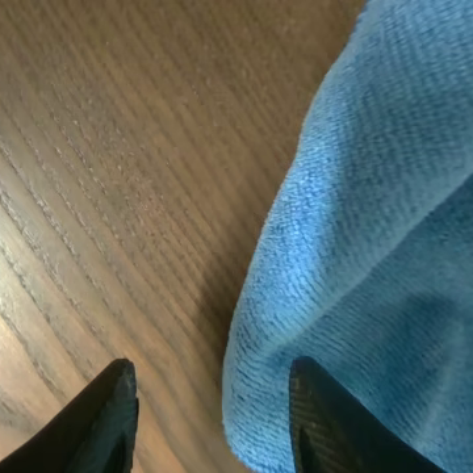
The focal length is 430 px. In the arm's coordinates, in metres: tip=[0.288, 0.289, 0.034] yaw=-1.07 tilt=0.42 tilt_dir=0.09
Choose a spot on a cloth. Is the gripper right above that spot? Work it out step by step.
Cloth: pixel (440, 276)
Where the gripper would land: (183, 334)
Offset right in the image ≈ 0.081 m
Offset up in the image ≈ 0.019 m
Image right, in the arm's axes = (cos(yaw), sin(yaw)) = (cos(-1.07), sin(-1.07)) = (0.480, -0.877)
Image up, in the arm's axes = (-sin(yaw), cos(yaw)) = (0.877, 0.480)
Move = offset right · image right + offset up · image up = 0.081 · (0.480, -0.877) + 0.019 · (0.877, 0.480) = (0.056, -0.062) m
Goal = tip + move = (0.288, 0.289) + (0.056, -0.062) = (0.344, 0.227) m
Distance to move = √(0.056² + (-0.062)²) = 0.084 m
Lined up (within 0.02 m)? 0.084 ≥ 0.02, so no
